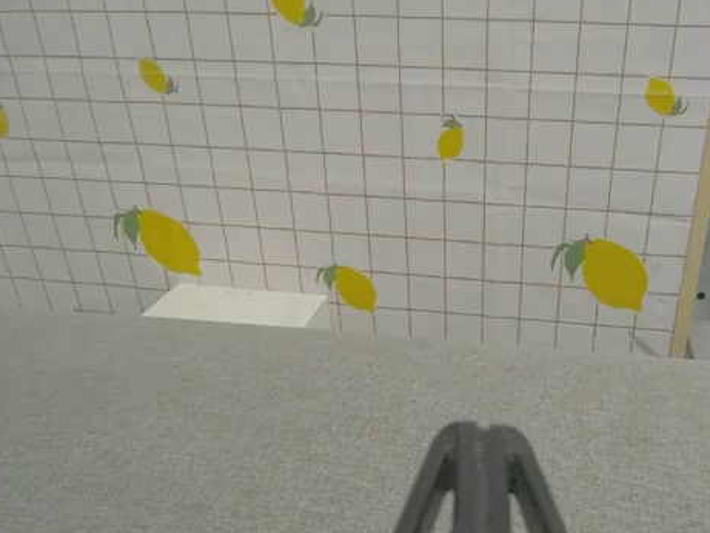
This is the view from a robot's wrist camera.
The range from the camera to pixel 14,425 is 0.39 m.
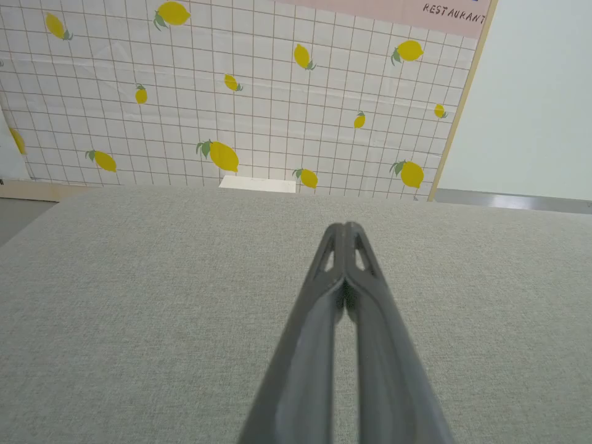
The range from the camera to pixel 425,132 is 0.87 m.
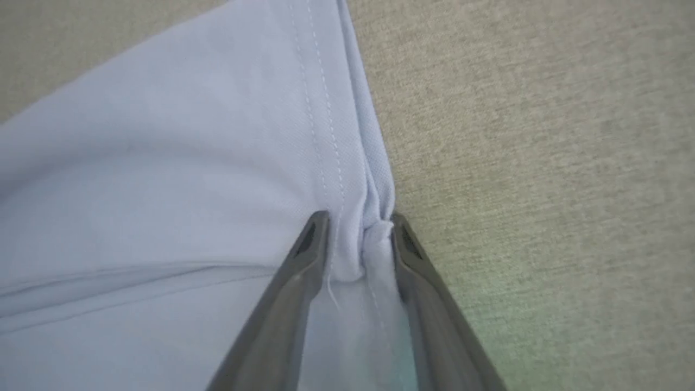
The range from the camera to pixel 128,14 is 0.14 m.
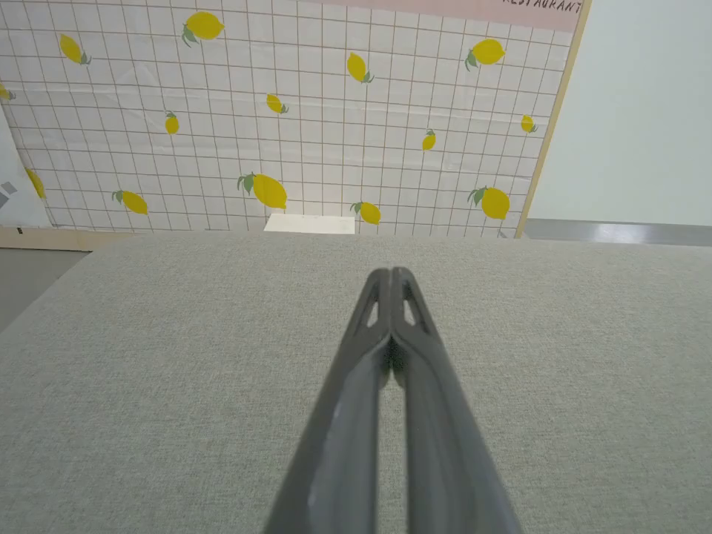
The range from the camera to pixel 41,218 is 0.97 m.
